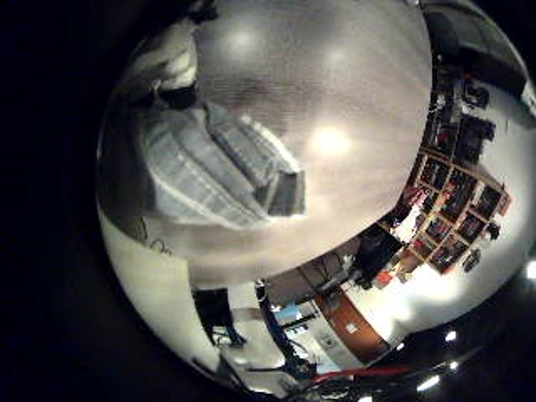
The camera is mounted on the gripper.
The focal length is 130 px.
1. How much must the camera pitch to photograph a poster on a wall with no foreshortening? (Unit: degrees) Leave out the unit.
54
